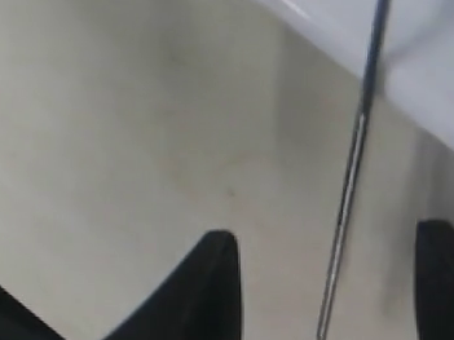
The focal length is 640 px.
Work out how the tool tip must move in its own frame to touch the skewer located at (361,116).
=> right 0.7 cm, up 2.7 cm, forward 1.7 cm
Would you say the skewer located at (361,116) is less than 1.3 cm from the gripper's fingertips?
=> no
